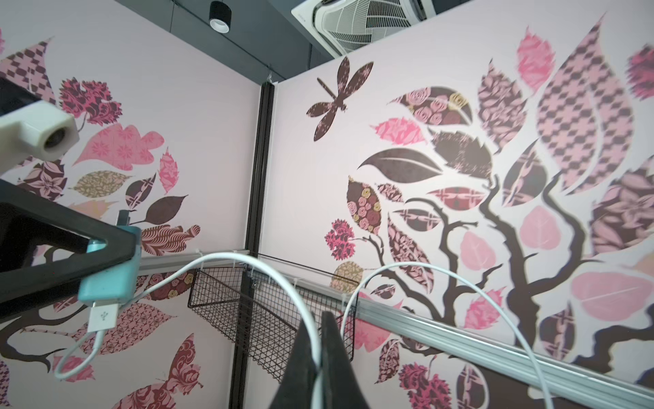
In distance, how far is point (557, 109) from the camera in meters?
0.322

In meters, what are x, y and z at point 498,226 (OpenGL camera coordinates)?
(0.279, -0.046, -0.351)

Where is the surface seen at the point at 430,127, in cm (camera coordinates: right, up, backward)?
(21.0, 11.6, -42.6)

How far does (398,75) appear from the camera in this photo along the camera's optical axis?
47.6 cm

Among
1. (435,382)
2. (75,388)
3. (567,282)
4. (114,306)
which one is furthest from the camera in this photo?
(75,388)

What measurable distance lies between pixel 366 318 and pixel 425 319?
0.329 ft

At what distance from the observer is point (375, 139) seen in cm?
49.4

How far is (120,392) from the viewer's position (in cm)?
47.5

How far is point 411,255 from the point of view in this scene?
42.8 cm

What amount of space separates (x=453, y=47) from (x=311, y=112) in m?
0.338

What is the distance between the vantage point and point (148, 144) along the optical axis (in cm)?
50.7

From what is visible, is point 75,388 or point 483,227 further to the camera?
point 75,388

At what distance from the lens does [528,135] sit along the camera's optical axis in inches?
13.31

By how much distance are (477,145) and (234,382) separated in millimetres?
811

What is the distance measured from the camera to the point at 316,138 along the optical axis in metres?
0.599

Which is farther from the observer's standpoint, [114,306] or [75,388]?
[75,388]

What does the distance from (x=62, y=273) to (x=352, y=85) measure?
1.811 feet

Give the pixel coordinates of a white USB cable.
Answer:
(283, 279)
